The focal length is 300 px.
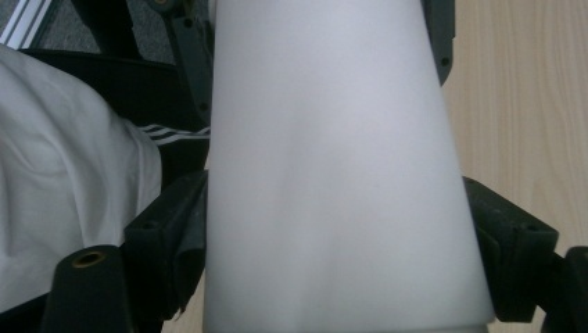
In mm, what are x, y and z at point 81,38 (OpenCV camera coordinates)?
(-566, -342, 798)

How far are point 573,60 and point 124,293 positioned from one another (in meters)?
0.359

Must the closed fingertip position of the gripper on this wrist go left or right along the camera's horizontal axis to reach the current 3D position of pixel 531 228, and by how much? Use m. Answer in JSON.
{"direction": "right", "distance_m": 0.040}

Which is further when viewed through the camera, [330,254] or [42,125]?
[42,125]

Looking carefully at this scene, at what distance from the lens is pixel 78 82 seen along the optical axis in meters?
0.292

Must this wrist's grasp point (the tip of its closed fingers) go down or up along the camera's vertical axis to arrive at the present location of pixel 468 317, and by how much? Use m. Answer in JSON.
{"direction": "down", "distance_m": 0.022}

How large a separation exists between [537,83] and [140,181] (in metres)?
0.353

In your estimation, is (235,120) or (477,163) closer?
(235,120)

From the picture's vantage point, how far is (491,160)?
22.6 centimetres

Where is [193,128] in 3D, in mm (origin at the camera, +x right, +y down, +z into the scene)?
(-121, -46, 365)

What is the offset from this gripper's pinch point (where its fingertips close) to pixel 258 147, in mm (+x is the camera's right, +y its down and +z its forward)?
(-16, -10, -52)

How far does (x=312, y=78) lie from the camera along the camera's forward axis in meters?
0.062

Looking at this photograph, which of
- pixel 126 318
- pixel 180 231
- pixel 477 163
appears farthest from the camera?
pixel 477 163

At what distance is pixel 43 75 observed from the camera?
275 mm

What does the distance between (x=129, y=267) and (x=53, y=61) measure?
1.378 ft

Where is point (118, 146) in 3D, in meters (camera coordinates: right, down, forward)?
(-0.162, -0.018, 0.278)

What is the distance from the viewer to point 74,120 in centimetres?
27.0

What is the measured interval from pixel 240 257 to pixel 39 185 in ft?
0.844

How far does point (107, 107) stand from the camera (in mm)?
293

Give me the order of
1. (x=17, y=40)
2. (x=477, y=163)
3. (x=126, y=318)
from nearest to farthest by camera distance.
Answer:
(x=126, y=318)
(x=477, y=163)
(x=17, y=40)

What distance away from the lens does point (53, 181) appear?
23.9cm

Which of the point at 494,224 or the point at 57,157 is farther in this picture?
the point at 57,157

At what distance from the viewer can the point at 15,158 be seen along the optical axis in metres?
0.228

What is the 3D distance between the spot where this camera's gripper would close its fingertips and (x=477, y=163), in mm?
171

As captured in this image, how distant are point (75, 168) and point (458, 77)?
12.53 inches

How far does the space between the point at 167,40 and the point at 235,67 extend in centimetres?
91.0

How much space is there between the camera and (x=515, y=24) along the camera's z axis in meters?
0.260
